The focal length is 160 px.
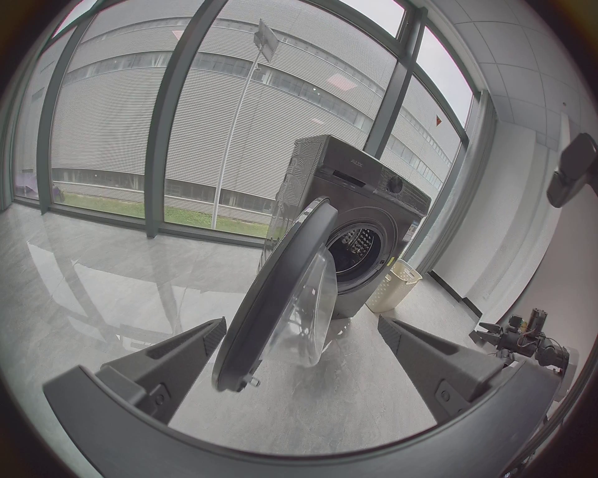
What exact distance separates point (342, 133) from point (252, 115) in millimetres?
663

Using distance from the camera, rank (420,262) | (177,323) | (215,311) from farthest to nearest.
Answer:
(420,262) → (215,311) → (177,323)

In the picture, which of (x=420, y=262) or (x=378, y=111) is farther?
(x=420, y=262)

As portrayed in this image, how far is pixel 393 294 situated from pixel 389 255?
1.473 ft

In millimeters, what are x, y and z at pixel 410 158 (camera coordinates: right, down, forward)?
(1090, -785, 1283)

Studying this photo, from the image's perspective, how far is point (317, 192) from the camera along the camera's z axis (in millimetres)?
455

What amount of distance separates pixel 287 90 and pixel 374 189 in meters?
0.940

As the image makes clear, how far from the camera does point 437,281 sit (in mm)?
2062

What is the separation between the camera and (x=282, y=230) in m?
0.600

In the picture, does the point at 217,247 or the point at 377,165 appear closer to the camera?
the point at 377,165

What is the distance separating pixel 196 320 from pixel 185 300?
13.2 cm

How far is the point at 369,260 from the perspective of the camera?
732mm

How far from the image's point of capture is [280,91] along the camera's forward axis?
819 mm

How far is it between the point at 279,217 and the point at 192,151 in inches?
32.19

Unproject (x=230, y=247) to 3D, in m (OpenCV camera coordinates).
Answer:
(-0.521, 0.068, 1.178)

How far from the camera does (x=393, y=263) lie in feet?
2.435

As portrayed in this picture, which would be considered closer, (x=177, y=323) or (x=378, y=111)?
(x=177, y=323)

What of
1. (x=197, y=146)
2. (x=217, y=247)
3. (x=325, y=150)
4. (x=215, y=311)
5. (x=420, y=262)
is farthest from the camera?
(x=420, y=262)

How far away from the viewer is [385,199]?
0.516 metres

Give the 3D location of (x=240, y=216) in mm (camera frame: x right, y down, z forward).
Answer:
(-452, -171, 1207)

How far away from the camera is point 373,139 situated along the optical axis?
1.084 meters

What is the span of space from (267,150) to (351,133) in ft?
2.199

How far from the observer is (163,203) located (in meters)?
0.963
